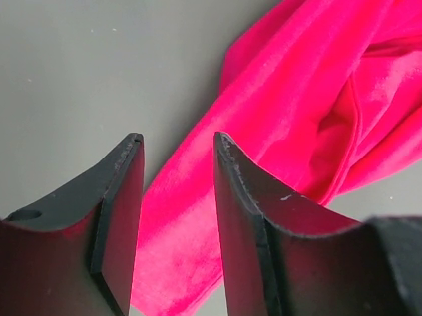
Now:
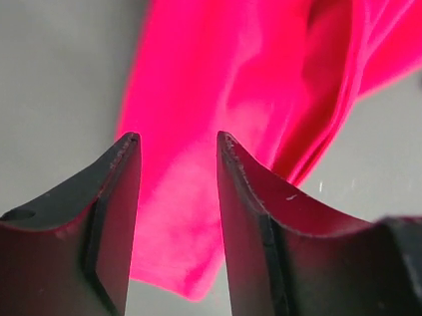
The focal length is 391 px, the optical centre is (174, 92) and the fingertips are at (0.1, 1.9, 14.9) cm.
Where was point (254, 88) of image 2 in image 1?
[277, 160]
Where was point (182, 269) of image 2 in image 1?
[169, 299]
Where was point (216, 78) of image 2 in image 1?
[257, 145]
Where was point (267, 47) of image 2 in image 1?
[291, 136]
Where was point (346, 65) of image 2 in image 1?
[341, 162]
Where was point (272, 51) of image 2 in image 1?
[293, 140]
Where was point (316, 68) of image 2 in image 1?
[319, 160]
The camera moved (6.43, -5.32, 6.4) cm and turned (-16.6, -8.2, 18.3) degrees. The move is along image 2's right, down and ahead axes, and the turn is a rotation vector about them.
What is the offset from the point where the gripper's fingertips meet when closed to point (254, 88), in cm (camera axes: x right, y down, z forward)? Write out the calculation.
Same point in image 1: (277, 160)
Lens distortion: small
With the camera's turn undone = (277, 160) rotated by (16.6, 8.2, -18.3) degrees = (338, 1)
Shift in y = 1 − 88 = -87 px
Pixels from centre = 1 − 92 = -91 px
Depth = (focal length × move down − pixels from centre × move ahead) / shift = (391 × (-5.32) − (-91) × 6.4) / (-87) = (-2080.12 − (-582.4)) / (-87) = -1497.72 / (-87) = 17.2 cm
Right of the camera = (x − centre x) × depth / focal length = (254 − 174) × 17.2 / 391 = 3.5 cm
Down from the camera = (y − centre y) × depth / focal length = (88 − 92) × 17.2 / 391 = -0.2 cm
From the fingertips = (right, down, depth) − fingertips = (3.5, -0.2, 17.2) − (0.1, 1.9, 14.9) = (3.4, -2.1, 2.3) cm
Is that point where the fingertips would close? no
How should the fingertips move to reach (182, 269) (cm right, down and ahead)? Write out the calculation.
Same point in image 1: (169, 299)
Lens distortion: small
With the camera's turn undone = (169, 299) rotated by (16.6, 8.2, -18.3) degrees = (266, 158)
Shift in y = 158 − 269 = -111 px
Pixels from centre = 158 − 92 = 66 px
Depth = (focal length × move down − pixels from centre × move ahead) / shift = (391 × (-5.32) − 66 × 6.4) / (-111) = (-2080.12 − 422.4) / (-111) = -2502.52 / (-111) = 22.5 cm
Right of the camera = (x − centre x) × depth / focal length = (182 − 174) × 22.5 / 391 = 0.5 cm
Down from the camera = (y − centre y) × depth / focal length = (269 − 92) × 22.5 / 391 = 10.2 cm
From the fingertips = (right, down, depth) − fingertips = (0.5, 10.2, 22.5) − (0.1, 1.9, 14.9) = (0.4, 8.3, 7.6) cm
Is that point where the fingertips would close? no
